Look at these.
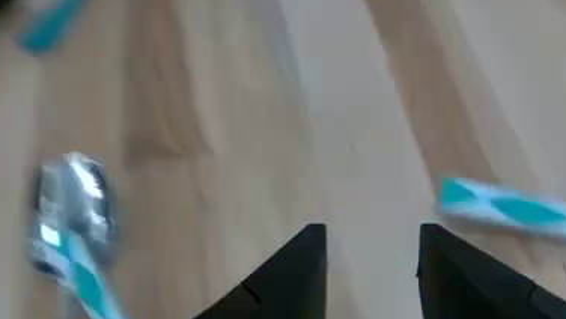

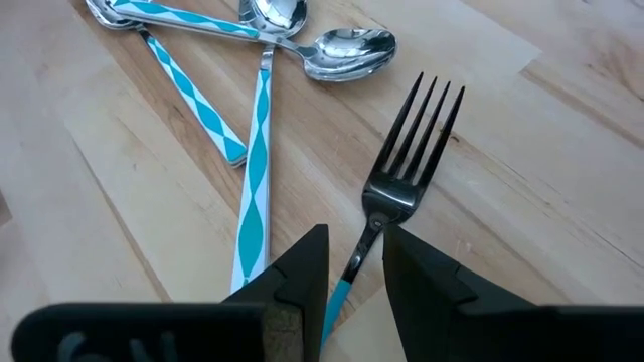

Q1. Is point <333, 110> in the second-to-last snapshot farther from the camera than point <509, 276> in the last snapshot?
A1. Yes.

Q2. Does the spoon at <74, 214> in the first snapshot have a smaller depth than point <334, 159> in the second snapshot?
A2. No.

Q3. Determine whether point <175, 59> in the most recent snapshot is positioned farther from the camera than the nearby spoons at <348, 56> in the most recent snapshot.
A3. Yes.

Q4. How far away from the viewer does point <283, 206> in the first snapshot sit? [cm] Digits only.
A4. 20.5

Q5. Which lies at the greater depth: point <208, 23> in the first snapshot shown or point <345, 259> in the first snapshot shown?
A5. point <208, 23> in the first snapshot shown

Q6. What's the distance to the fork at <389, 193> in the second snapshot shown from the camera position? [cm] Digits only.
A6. 14.3

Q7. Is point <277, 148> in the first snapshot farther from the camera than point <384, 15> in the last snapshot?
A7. Yes.

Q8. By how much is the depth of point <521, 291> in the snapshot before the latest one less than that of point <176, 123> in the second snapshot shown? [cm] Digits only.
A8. 10.5

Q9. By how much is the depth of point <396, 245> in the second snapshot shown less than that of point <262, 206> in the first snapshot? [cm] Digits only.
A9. 11.7

